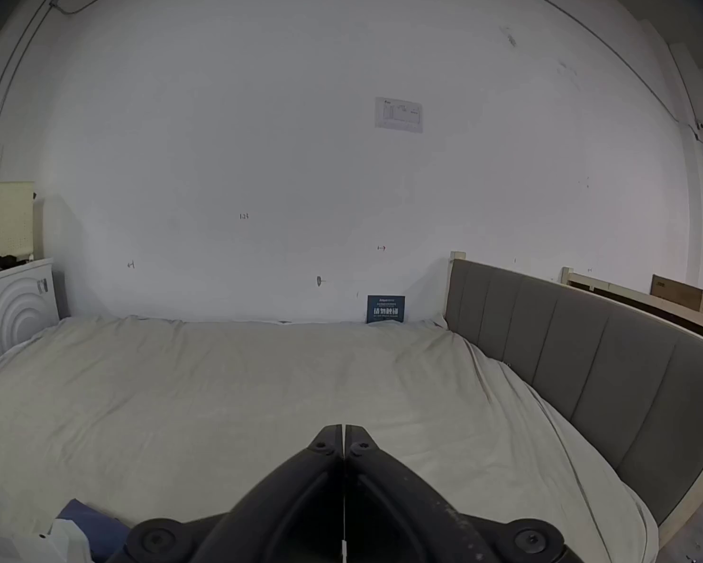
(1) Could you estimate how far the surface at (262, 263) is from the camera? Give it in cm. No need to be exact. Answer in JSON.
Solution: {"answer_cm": 115}
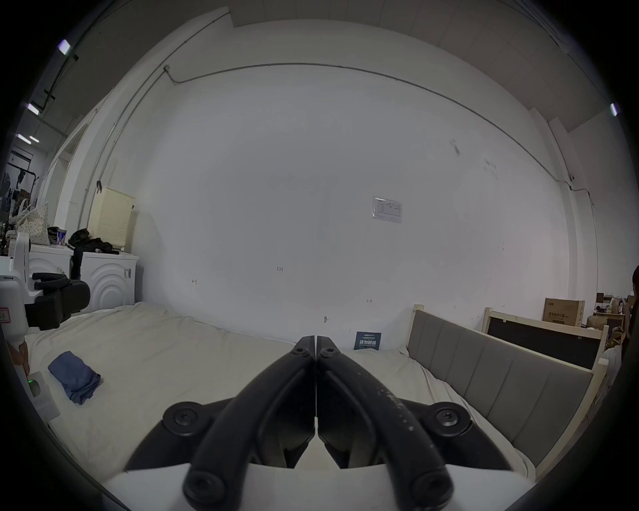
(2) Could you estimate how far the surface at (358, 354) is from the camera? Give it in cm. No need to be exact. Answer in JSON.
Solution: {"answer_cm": 104}
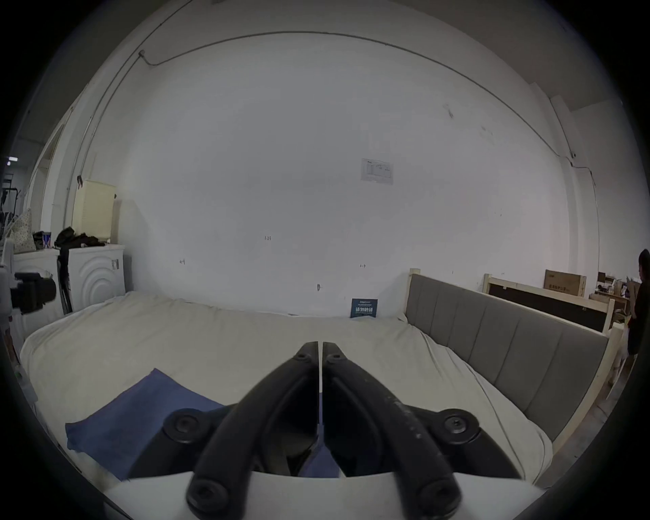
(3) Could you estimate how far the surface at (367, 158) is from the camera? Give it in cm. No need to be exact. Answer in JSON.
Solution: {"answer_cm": 117}
